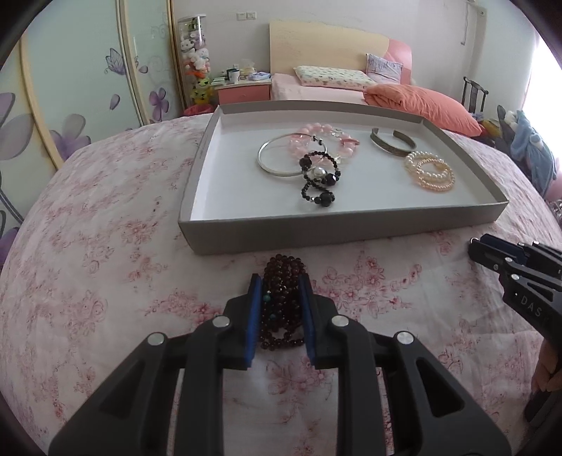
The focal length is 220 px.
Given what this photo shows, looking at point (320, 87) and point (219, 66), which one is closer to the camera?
point (320, 87)

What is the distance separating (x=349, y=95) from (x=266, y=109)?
1.404m

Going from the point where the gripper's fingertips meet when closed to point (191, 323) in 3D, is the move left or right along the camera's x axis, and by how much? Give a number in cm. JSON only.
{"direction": "left", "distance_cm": 5.2}

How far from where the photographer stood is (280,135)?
0.794ft

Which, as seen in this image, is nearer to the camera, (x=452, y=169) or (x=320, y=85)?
(x=452, y=169)

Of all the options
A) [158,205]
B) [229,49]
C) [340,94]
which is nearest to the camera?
[158,205]

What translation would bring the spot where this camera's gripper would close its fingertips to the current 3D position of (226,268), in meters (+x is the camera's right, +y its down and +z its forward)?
(-0.034, -0.009, 0.005)

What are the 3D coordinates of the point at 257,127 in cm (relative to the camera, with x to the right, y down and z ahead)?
(-2.9, -13.1, 25.5)

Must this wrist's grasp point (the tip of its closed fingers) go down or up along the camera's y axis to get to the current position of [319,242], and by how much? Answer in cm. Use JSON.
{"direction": "up", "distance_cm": 2.6}

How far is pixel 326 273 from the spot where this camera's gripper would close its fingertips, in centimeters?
3.1

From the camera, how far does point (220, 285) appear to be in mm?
128

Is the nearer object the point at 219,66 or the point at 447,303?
the point at 447,303

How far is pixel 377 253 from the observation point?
0.142m

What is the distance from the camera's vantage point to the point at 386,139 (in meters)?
0.251

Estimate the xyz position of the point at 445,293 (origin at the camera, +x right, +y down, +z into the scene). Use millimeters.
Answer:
(122, 47, 119)

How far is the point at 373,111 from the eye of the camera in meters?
0.263

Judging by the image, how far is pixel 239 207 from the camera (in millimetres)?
167

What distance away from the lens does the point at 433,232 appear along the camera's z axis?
15.3cm

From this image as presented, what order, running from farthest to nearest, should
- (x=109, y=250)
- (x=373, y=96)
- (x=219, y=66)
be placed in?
(x=219, y=66), (x=373, y=96), (x=109, y=250)

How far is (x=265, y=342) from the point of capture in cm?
10.3

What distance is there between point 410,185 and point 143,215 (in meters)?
0.259

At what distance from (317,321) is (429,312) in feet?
0.312

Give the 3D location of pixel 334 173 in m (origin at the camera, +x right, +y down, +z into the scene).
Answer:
(0.050, -0.050, 0.188)

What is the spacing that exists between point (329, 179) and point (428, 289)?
4.75 inches

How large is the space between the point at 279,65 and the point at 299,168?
197.3 cm

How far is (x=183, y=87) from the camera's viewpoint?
157.3cm

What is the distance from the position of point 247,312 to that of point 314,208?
0.105 metres
